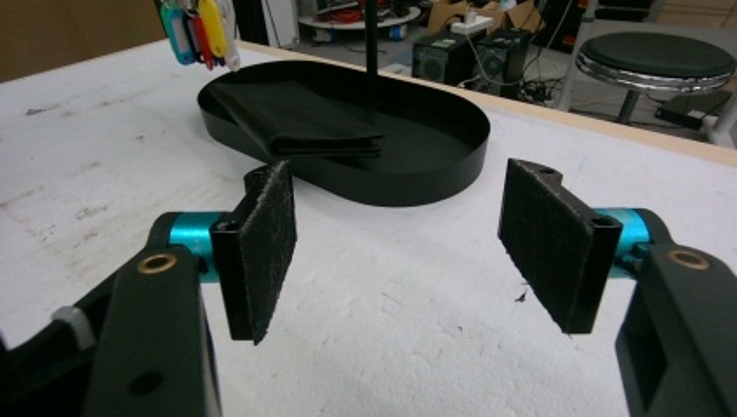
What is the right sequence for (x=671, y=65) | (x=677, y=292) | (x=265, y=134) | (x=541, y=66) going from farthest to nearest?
1. (x=541, y=66)
2. (x=671, y=65)
3. (x=265, y=134)
4. (x=677, y=292)

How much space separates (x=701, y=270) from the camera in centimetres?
6.5

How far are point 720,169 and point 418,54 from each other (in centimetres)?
142.8

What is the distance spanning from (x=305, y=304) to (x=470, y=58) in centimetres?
165.1

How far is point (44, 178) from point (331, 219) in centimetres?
25.8

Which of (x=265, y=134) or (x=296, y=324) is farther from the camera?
(x=265, y=134)

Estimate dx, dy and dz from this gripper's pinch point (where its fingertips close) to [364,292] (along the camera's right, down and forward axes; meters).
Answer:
(-0.011, 0.042, 0.104)

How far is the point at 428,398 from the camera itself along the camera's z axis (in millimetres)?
169

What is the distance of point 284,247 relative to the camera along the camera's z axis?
0.105m

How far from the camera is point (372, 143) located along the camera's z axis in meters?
0.292

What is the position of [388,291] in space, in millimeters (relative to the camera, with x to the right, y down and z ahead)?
(12, 48, 217)

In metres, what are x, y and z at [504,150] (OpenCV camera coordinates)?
(0.120, -0.050, 0.331)

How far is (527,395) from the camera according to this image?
6.65 inches

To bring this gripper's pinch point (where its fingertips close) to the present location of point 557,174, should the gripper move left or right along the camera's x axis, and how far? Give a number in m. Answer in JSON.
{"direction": "right", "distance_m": 0.041}

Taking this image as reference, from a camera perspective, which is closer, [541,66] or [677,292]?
[677,292]

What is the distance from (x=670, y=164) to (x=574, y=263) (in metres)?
0.311

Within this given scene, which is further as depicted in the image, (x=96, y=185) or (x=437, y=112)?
(x=437, y=112)

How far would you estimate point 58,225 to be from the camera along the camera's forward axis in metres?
0.271

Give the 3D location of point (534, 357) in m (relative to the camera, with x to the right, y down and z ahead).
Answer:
(0.081, 0.073, 0.183)

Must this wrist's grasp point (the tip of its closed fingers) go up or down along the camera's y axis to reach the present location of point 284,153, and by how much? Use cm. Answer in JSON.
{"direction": "up", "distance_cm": 4.3}

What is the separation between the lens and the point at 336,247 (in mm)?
246

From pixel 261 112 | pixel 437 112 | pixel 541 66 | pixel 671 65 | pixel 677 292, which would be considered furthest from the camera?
pixel 541 66

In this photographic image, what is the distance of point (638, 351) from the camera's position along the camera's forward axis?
71 mm

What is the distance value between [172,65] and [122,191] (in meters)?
0.322

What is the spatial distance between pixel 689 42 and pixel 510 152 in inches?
37.23

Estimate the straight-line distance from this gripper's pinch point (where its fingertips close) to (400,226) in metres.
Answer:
0.147

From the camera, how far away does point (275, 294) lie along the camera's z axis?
0.314ft
